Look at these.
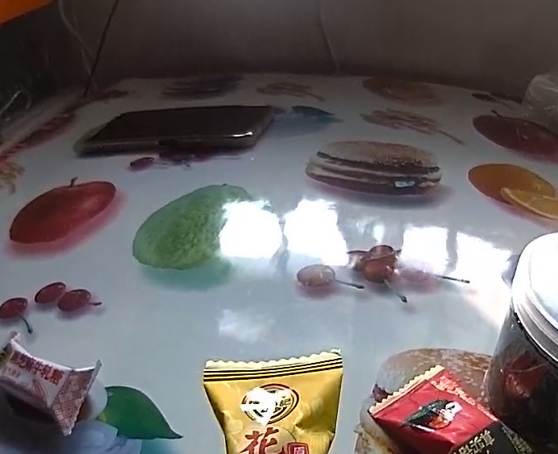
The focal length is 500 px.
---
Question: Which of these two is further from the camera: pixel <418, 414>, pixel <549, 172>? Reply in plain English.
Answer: The more distant is pixel <549, 172>.

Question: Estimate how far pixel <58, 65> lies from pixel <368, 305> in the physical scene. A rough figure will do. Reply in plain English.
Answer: roughly 598 mm

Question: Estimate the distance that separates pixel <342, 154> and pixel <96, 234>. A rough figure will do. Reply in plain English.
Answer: Looks like 183 mm.

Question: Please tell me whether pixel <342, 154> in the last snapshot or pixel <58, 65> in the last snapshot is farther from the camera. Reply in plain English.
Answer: I'd go with pixel <58, 65> in the last snapshot.

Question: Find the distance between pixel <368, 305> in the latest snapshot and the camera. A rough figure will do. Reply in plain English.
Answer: 232 mm or so.

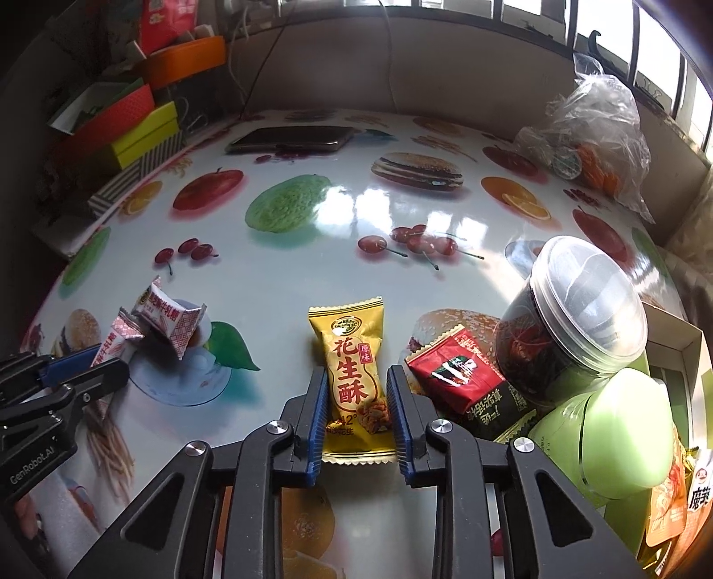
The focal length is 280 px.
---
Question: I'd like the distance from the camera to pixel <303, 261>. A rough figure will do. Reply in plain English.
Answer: Approximately 177 mm.

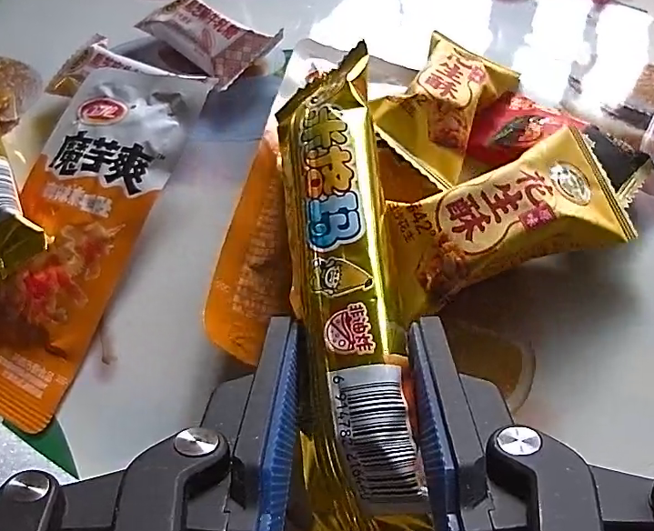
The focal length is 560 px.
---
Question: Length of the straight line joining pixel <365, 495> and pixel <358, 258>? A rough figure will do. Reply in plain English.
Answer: Around 49 mm, point to point.

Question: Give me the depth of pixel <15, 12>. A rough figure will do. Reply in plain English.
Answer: Pixel <15, 12> sits about 256 mm away.

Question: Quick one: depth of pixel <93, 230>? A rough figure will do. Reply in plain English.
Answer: Close to 158 mm.

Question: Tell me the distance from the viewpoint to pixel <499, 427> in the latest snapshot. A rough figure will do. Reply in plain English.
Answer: Maybe 85 mm.

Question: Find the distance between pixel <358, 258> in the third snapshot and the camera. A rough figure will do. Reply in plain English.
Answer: Approximately 119 mm.

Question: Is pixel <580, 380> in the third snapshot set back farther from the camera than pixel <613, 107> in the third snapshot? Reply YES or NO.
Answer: NO

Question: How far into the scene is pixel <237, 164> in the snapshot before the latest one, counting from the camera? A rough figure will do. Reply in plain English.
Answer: Approximately 279 mm.

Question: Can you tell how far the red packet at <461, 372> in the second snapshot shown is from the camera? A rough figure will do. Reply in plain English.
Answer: The red packet at <461, 372> in the second snapshot shown sits about 119 mm away.

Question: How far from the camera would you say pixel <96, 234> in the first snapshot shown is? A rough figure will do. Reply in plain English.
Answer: Looks like 308 mm.

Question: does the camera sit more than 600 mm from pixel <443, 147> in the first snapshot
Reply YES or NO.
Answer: NO

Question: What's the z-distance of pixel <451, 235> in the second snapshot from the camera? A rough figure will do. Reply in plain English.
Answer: I'd say 190 mm.

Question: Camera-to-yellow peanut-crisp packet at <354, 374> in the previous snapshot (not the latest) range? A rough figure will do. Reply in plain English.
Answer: Around 110 mm.

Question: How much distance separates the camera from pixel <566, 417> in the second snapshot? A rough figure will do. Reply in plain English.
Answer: Its depth is about 78 mm.

